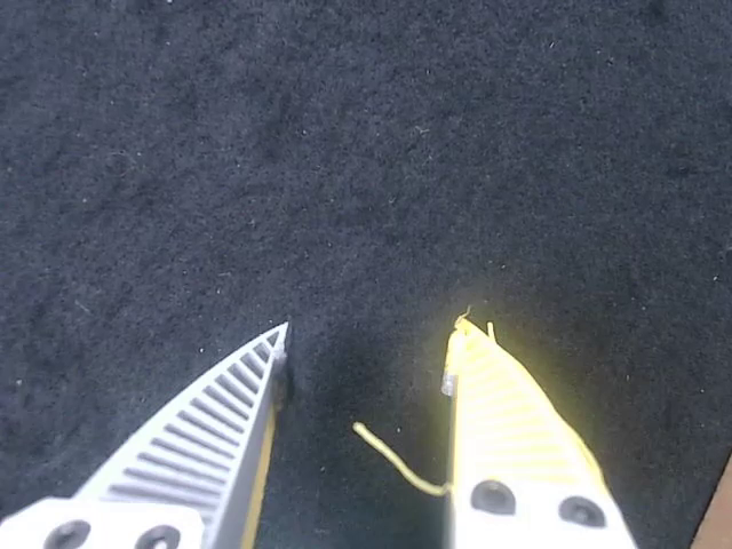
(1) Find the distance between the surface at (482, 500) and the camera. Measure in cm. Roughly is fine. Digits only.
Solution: 8
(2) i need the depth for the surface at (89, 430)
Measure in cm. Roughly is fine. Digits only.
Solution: 14
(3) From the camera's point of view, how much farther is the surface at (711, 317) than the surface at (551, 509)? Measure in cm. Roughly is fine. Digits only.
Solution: 9
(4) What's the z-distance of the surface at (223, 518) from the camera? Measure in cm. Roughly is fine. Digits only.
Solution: 8
